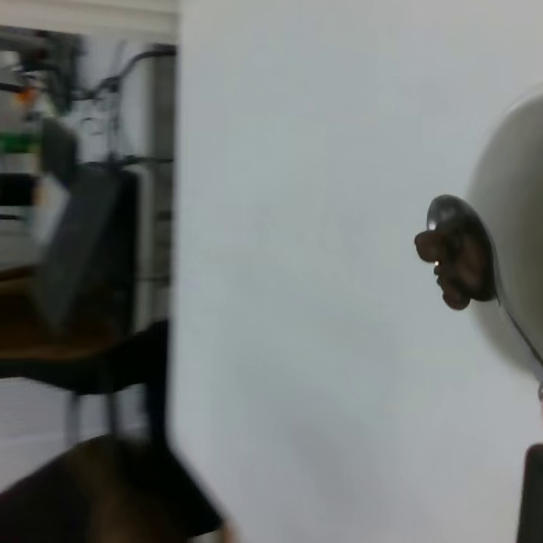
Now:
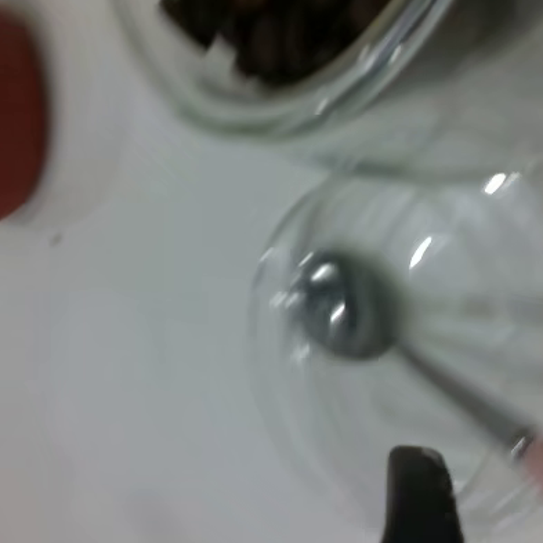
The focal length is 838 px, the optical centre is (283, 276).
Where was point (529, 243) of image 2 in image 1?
out of view
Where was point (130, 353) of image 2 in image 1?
out of view
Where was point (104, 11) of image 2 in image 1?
out of view
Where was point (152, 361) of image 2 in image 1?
out of view
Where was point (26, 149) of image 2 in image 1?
out of view
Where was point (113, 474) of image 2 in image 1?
out of view
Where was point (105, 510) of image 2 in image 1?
out of view
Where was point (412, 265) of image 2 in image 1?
out of view
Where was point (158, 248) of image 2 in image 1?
out of view
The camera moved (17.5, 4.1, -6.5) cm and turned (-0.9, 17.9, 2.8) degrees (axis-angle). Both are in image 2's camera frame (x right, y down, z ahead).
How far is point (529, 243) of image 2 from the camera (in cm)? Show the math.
Same point in image 1: out of view, so can't triangulate
Depth ≈ 18.1 cm
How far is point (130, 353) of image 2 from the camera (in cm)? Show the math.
Same point in image 1: out of view, so can't triangulate
Depth ≈ 30.5 cm
